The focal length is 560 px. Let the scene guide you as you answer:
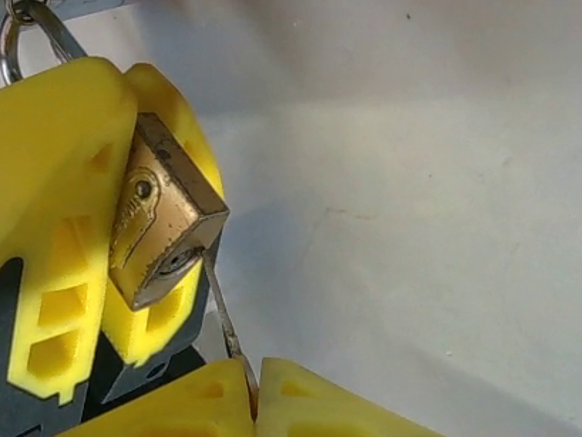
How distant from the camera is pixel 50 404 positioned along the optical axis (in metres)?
0.10

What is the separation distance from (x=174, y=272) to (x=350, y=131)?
4.3 centimetres

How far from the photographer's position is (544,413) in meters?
0.09

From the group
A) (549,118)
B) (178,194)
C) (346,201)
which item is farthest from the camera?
(346,201)

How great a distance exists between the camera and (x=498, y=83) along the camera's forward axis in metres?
0.07

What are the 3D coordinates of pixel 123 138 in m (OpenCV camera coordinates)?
(-0.029, -0.014, 0.093)

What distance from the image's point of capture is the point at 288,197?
141mm

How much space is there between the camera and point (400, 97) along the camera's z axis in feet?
0.28

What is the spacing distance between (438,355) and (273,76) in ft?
0.22

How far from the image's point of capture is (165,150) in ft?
0.32

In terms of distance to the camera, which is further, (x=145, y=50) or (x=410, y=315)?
(x=145, y=50)

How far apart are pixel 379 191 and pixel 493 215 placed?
0.03 metres

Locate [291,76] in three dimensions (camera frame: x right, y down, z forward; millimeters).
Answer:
(0, -29, 114)

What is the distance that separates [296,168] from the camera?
0.13m

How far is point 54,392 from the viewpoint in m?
0.10

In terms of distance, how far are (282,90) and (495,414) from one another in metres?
0.07

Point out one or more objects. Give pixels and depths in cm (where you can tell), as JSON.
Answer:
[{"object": "padlock", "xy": [167, 221], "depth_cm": 9.5}, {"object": "key", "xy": [231, 336]}, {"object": "keyhole", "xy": [175, 261], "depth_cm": 10.2}]

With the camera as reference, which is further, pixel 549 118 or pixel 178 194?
pixel 178 194
